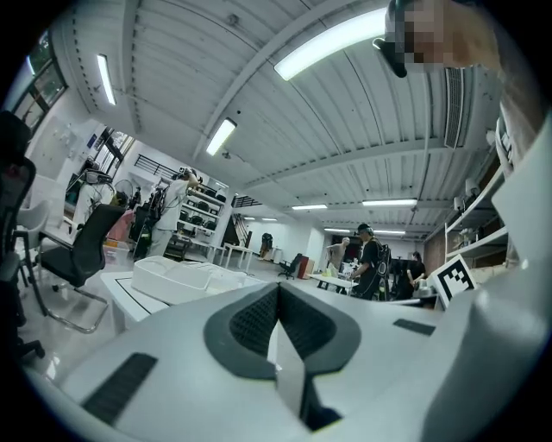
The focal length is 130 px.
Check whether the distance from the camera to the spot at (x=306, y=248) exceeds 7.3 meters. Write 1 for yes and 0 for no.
0

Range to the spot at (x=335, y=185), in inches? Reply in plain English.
Measured from the camera, the spot at (x=335, y=185) is 120.6 inches away.

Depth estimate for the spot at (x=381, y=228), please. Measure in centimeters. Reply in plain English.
From the viewpoint of this photo, the spot at (x=381, y=228) is 426.6 centimeters away.

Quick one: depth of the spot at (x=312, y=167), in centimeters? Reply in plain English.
The spot at (x=312, y=167) has a depth from the camera of 247.0 centimeters.

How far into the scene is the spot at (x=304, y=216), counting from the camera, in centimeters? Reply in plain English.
From the lens, the spot at (x=304, y=216) is about 529.3 centimeters away.

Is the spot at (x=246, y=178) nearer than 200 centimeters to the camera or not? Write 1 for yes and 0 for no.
0

